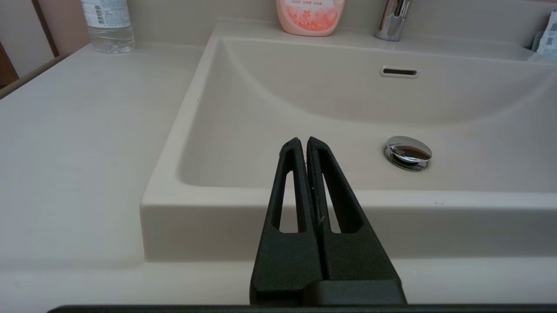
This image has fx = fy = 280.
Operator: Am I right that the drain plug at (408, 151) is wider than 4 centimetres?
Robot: yes
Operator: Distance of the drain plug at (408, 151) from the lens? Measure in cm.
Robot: 43.0
